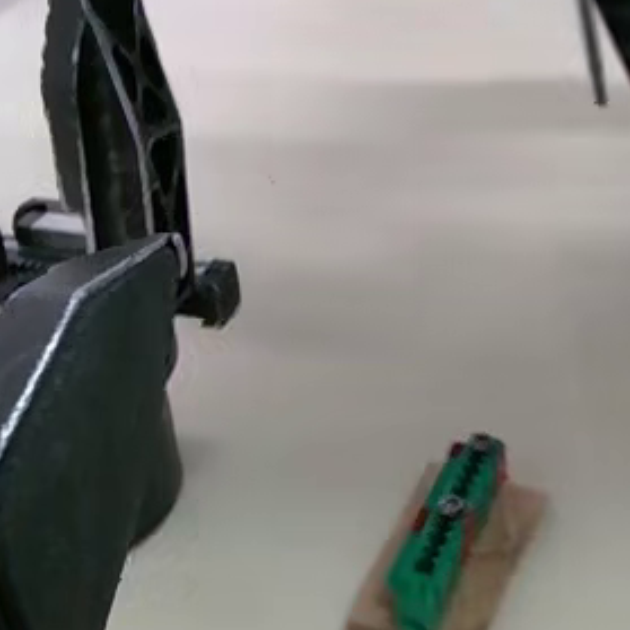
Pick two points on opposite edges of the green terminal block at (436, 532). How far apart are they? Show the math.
Physical span: about 1.3 cm
Opposite edges: (413, 522), (471, 548)
Span in the image = sqrt((471 - 413)^2 + (548 - 522)^2) = 64 px
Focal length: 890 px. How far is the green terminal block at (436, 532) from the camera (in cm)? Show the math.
Distance = focal length * physical span / span in the image = 890 * 1.3 / 64 = 18.1 cm
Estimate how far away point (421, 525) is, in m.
0.192
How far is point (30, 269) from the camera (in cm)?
20.1
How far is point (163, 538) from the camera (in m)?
0.201
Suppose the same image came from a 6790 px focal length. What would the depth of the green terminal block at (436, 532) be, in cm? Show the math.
Distance = focal length * physical span / span in the image = 6790 * 1.3 / 64 = 137.9 cm
